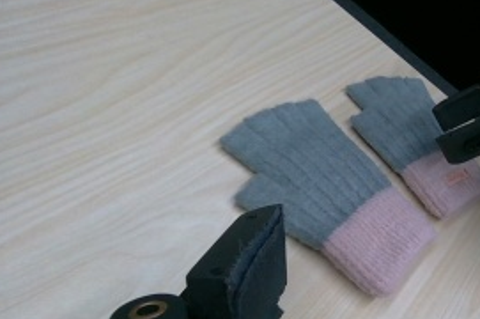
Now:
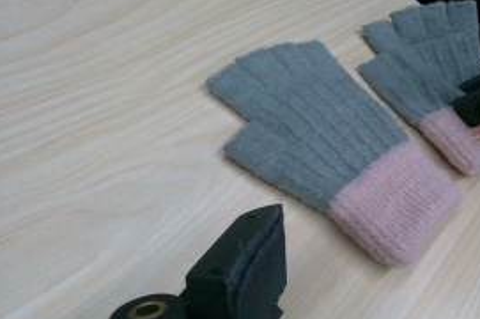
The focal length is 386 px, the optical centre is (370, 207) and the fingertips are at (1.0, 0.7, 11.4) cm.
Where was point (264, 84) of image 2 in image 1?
[268, 140]
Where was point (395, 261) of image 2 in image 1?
[378, 292]
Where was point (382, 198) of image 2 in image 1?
[367, 238]
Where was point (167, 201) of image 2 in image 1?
[189, 243]
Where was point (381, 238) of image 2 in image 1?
[366, 272]
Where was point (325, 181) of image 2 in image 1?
[319, 224]
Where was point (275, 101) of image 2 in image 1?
[277, 155]
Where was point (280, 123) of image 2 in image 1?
[281, 174]
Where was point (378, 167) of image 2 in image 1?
[364, 210]
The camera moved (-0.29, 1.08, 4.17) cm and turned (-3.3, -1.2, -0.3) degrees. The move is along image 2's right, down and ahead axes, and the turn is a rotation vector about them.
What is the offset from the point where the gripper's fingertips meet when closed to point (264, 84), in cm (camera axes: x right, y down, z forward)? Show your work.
Same point in image 1: (268, 140)
Lens distortion: small
With the camera's turn undone = (268, 140) rotated by (3.3, 1.2, 0.3) degrees = (276, 117)
Shift in y = 117 - 84 = 33 px
Pixels from centre = 117 - 207 = -90 px
Depth = (focal length * move down - pixels from centre * move ahead) / shift = (386 * 1.08 - (-90) * 4.17) / 33 = (416.88 - (-375.3)) / 33 = 792.18 / 33 = 24.0 cm
Right of the camera = (x - centre x) * depth / focal length = (264 - 370) * 24.0 / 386 = -6.6 cm
Down from the camera = (y - centre y) * depth / focal length = (84 - 207) * 24.0 / 386 = -7.6 cm
Offset = (right, down, depth) - fingertips = (-6.6, -7.6, 24.0) - (1.0, 0.7, 11.4) = (-7.6, -8.3, 12.6) cm
If I closed now, would that point be between the fingertips? no
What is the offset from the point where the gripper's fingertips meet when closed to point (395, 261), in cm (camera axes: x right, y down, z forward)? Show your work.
Same point in image 1: (378, 292)
Lens distortion: small
With the camera's turn undone = (378, 292) rotated by (3.3, 1.2, 0.3) degrees = (386, 269)
Shift in x = 386 - 395 = -9 px, too small to triangulate
Depth by eye: about 19.9 cm
Right of the camera = (x - centre x) * depth / focal length = (395 - 370) * 19.9 / 386 = 1.3 cm
Down from the camera = (y - centre y) * depth / focal length = (261 - 207) * 19.9 / 386 = 2.8 cm
Offset = (right, down, depth) - fingertips = (1.3, 2.8, 19.9) - (1.0, 0.7, 11.4) = (0.3, 2.1, 8.5) cm
If I closed now, would that point be between the fingertips? no
